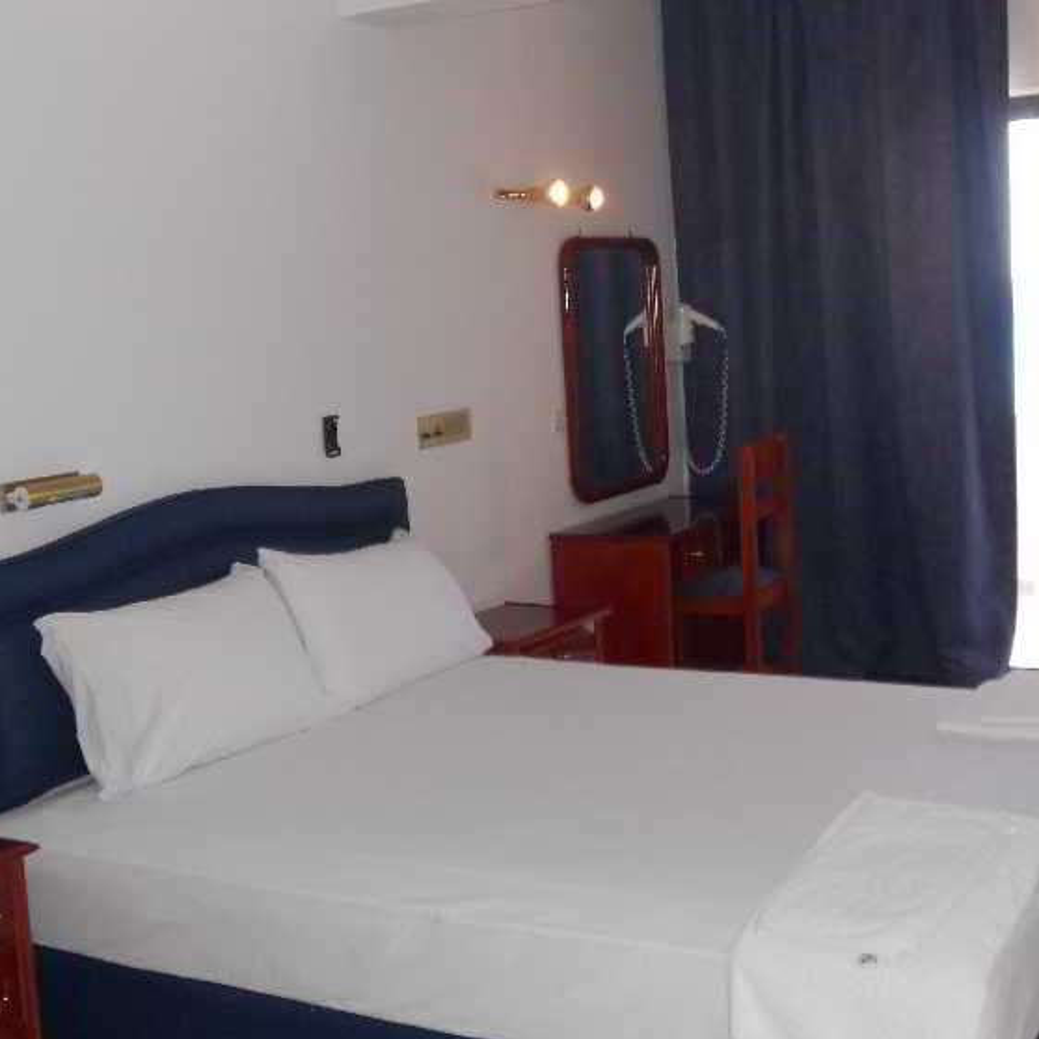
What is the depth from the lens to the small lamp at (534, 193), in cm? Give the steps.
Edge pixels: (494, 193), (572, 193)
Actual span parallel to the image plane ≈ 25.3 cm
Span in pixels = 572 − 494 = 78 px
Focal length ≈ 1630 px
Depth = focal length × actual span ÷ span in pixels = 1630 × 25.3 ÷ 78 = 528.7 cm
